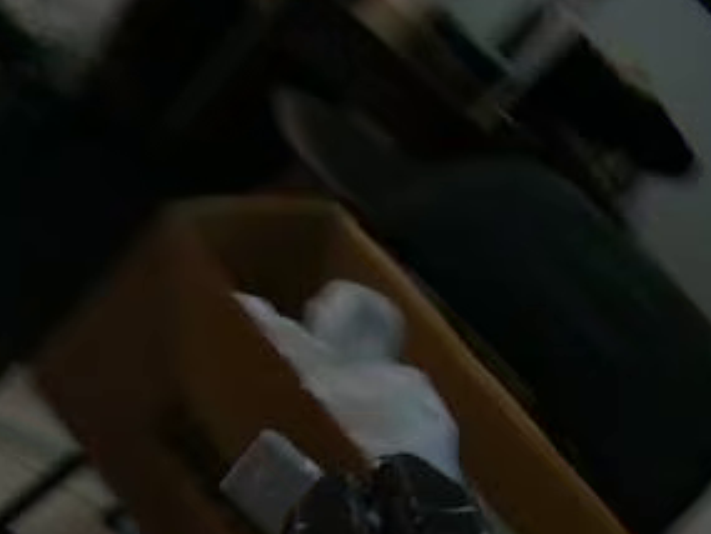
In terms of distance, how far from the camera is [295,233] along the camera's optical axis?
86.1 cm

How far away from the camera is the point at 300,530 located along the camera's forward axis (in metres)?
0.09

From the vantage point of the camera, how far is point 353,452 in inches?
26.48

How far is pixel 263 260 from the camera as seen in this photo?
853 mm

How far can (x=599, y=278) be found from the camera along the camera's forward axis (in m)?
0.99

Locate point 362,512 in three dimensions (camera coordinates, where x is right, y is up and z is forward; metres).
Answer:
(0.001, -0.022, 0.090)

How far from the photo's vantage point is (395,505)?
90 millimetres

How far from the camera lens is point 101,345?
776 mm

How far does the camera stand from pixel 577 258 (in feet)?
3.26

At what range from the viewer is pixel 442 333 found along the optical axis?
85.3cm
